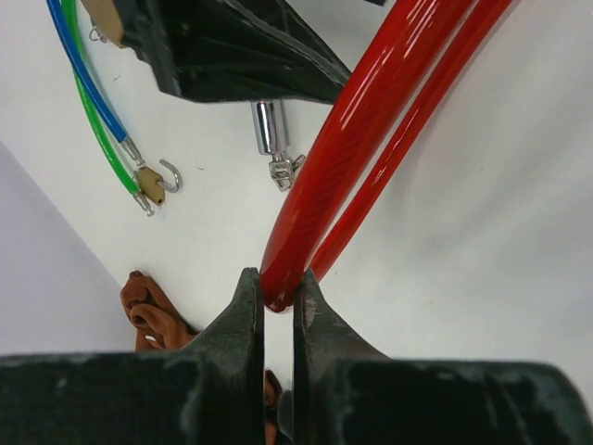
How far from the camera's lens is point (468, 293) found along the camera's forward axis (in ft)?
0.889

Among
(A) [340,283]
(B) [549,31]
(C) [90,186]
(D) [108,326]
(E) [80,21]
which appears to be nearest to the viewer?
(B) [549,31]

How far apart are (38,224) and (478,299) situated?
0.743 m

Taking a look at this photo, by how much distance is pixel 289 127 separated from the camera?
30.0 cm

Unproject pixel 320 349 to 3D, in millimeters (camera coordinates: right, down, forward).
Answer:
(4, 24, 76)

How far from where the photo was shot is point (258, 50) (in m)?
0.154

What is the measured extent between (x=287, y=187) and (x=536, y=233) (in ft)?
0.579

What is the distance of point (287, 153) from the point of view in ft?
1.026

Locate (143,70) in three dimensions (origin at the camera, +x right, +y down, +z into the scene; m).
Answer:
(-0.147, -0.144, 0.377)

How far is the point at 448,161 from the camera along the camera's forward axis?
239 mm

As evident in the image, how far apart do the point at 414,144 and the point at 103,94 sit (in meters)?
0.359

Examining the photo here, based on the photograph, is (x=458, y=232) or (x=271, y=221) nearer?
(x=458, y=232)

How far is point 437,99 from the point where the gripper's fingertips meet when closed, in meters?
0.136

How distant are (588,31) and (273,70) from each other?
0.456ft

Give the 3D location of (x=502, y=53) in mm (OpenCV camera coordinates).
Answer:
(102, -84, 199)

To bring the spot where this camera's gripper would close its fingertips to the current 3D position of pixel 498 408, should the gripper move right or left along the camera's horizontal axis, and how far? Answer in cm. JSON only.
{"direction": "right", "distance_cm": 2.1}

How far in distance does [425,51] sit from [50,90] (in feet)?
1.917

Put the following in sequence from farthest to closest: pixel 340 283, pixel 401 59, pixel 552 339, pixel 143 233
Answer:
1. pixel 143 233
2. pixel 340 283
3. pixel 552 339
4. pixel 401 59

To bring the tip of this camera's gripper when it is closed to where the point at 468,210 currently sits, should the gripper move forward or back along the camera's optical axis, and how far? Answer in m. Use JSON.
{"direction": "forward", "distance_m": 0.097}

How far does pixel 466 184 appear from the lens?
23.9cm

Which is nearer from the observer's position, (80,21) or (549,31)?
(549,31)

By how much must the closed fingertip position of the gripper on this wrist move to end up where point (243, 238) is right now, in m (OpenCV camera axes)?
(-0.049, -0.003, 0.252)

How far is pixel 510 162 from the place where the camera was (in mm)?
219

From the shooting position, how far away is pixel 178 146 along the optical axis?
39.9 cm

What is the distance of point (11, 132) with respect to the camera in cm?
68.4

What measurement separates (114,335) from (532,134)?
0.674m

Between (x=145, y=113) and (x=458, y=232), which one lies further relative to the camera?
(x=145, y=113)
